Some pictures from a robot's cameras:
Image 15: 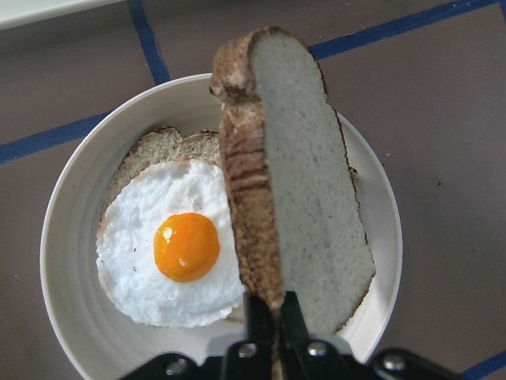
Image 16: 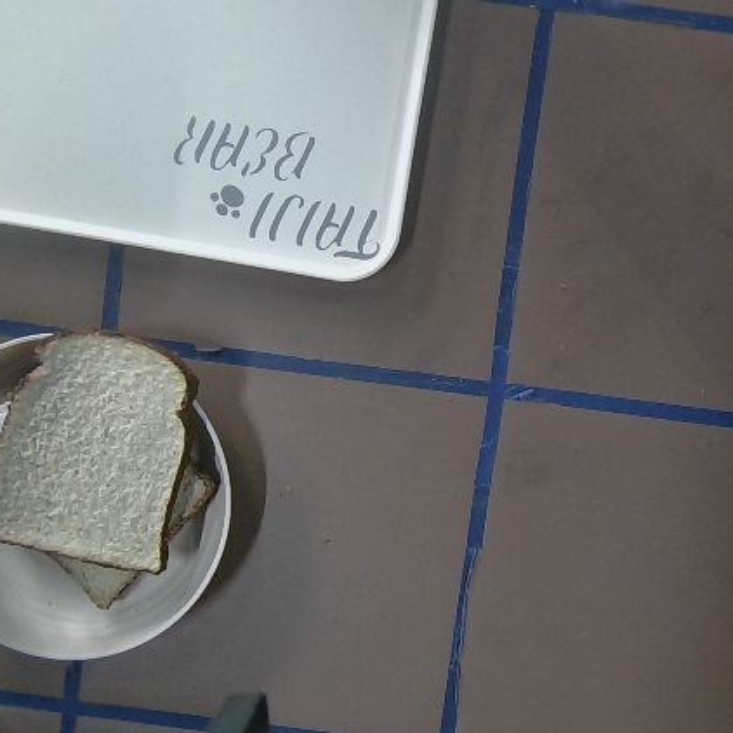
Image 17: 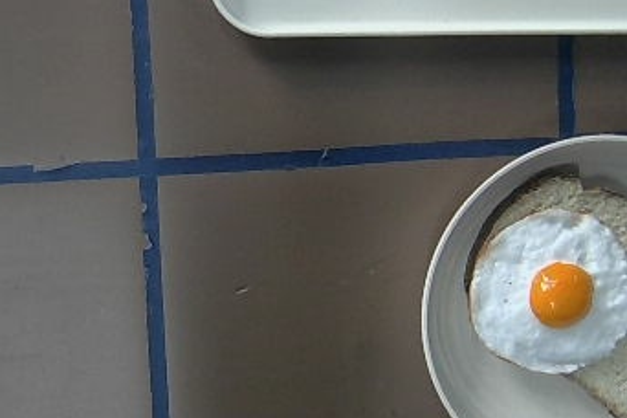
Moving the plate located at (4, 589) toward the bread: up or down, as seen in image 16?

up

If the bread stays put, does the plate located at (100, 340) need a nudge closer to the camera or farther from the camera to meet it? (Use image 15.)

closer

